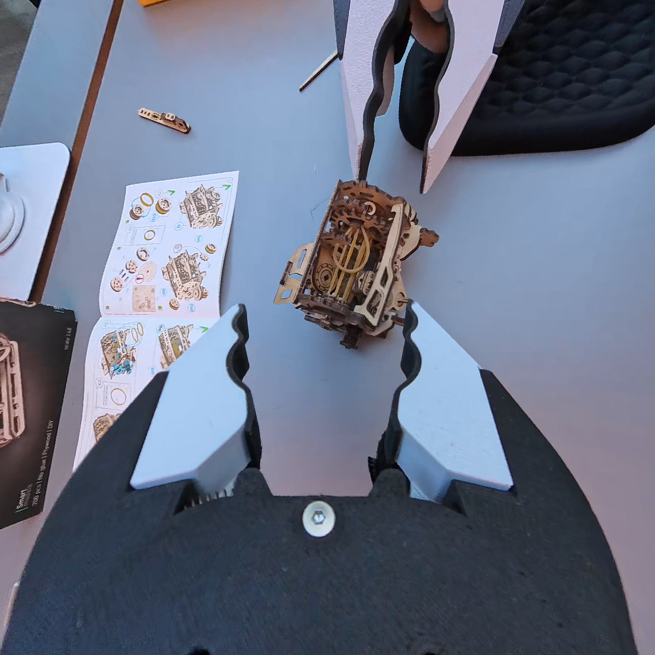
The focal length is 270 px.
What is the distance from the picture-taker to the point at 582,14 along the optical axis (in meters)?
0.200

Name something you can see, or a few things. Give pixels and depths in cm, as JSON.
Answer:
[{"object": "model", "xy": [354, 262], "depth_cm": 17.2}, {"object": "booklet", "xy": [170, 248], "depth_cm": 27.6}, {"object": "grey table", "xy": [248, 88], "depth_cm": 29.2}]

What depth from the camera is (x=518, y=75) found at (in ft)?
0.673

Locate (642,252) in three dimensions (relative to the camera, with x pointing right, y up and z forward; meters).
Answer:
(0.209, 0.050, 0.183)

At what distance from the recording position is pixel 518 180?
0.210m

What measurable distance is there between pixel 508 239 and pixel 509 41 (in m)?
0.154

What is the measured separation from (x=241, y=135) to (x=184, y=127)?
68 millimetres

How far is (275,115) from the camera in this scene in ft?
0.909

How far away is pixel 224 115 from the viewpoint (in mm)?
293

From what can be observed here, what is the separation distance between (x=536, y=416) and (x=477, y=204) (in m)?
0.159

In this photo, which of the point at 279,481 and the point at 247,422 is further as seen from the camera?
the point at 279,481

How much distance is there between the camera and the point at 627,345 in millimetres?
177

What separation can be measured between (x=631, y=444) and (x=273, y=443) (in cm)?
23.7

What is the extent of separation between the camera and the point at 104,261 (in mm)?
300

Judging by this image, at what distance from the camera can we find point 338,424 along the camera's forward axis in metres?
0.213

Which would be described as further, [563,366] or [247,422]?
[563,366]

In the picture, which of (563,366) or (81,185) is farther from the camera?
(81,185)

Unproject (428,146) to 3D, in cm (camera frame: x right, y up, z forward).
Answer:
(5.7, 10.1, 15.4)
